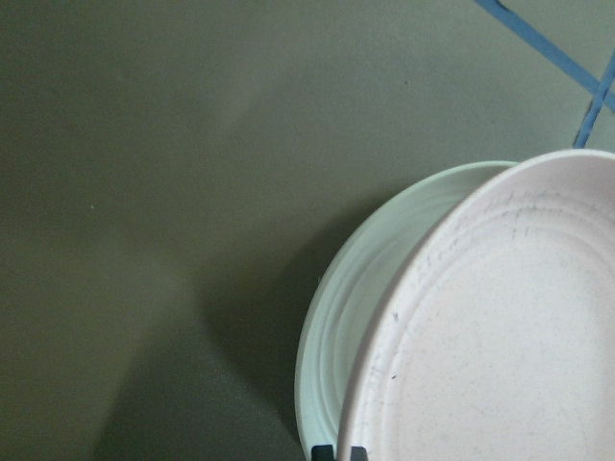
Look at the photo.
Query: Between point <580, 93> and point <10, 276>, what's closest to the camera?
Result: point <10, 276>
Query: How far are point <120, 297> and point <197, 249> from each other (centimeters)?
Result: Straight line: 4.1 centimetres.
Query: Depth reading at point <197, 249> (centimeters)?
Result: It's 21.7 centimetres away.
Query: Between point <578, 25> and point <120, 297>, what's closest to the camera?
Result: I'd say point <120, 297>.
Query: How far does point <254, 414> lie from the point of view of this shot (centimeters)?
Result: Close to 23.8 centimetres.
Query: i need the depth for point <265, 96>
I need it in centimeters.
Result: It's about 21.9 centimetres away.
